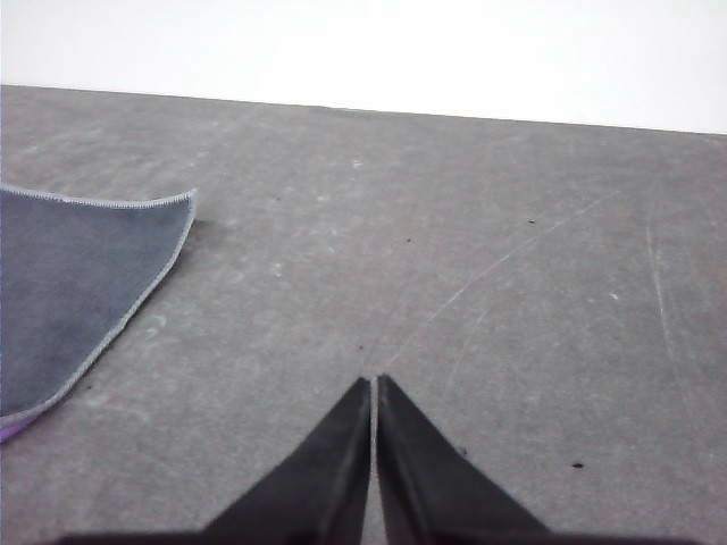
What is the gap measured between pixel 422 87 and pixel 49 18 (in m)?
0.517

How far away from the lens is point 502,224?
43.9 centimetres

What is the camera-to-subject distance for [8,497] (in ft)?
0.716

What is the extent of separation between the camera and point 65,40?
0.712 meters

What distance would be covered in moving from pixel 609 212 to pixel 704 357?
0.187m

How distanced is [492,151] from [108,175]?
40.1 centimetres

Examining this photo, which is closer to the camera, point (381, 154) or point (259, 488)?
point (259, 488)

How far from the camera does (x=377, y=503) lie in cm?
22.4

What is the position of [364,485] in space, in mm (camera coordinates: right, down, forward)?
(-2, 42, 101)

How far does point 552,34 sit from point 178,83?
498mm

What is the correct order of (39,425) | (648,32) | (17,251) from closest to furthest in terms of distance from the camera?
(39,425), (17,251), (648,32)

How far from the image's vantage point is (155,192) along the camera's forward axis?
18.61 inches

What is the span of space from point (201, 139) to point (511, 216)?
0.362 meters

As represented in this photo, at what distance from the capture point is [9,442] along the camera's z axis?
0.793ft

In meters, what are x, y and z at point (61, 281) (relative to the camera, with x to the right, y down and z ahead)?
(-0.211, 0.007, 0.349)

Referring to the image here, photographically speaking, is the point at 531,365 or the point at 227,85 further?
the point at 227,85

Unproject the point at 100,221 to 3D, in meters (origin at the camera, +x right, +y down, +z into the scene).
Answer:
(-0.221, -0.040, 0.420)

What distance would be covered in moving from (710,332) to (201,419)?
307mm

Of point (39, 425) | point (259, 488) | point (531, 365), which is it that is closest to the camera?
point (259, 488)

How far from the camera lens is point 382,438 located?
103 mm

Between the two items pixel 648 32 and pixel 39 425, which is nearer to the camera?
pixel 39 425

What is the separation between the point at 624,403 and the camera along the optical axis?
0.273 metres

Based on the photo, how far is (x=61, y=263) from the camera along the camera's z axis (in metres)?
0.367
